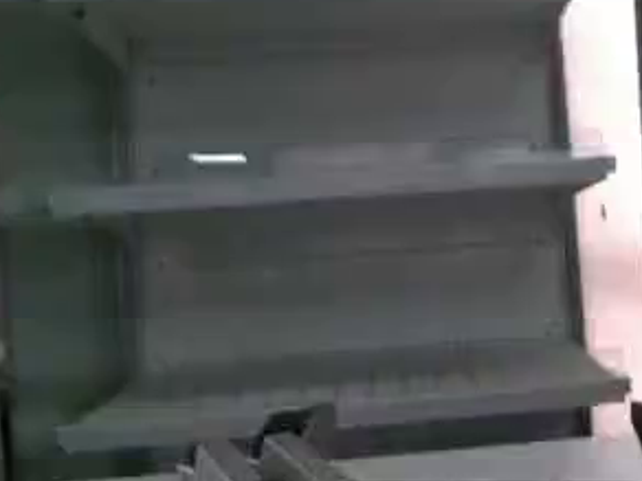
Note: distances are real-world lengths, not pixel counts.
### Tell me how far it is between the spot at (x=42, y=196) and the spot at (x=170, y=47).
0.47 m

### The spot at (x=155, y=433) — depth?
1.17 m

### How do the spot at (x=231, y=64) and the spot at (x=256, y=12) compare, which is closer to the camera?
the spot at (x=256, y=12)

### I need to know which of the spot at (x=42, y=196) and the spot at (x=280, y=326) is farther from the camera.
the spot at (x=280, y=326)

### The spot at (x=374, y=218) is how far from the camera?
1.49 m

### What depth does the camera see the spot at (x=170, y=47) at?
1.54 m

